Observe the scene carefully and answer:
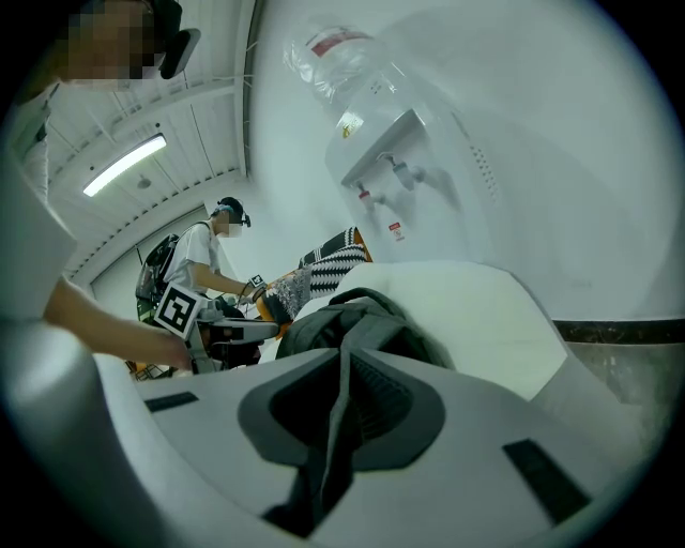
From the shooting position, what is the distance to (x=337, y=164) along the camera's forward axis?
361mm

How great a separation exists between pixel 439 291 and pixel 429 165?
0.687 ft

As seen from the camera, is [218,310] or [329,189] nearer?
[218,310]

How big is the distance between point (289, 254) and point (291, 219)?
110.5 centimetres

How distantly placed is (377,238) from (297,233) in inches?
69.93

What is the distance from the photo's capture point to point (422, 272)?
22.1 cm

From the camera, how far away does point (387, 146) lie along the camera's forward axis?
24.9 cm

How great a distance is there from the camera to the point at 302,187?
4.371 feet

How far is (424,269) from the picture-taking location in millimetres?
222

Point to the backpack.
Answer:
[359,313]

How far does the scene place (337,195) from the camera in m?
0.993

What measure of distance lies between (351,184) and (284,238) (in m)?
2.510

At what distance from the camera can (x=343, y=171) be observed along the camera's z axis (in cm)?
36.1

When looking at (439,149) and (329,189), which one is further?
(329,189)

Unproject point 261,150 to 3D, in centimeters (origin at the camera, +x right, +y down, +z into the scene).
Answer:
(-107.0, -156.8, 171.6)

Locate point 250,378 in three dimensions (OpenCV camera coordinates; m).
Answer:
(-0.044, 0.053, 0.062)

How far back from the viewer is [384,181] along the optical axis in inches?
12.35

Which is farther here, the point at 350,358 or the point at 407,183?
the point at 407,183

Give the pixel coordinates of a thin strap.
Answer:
(341, 412)
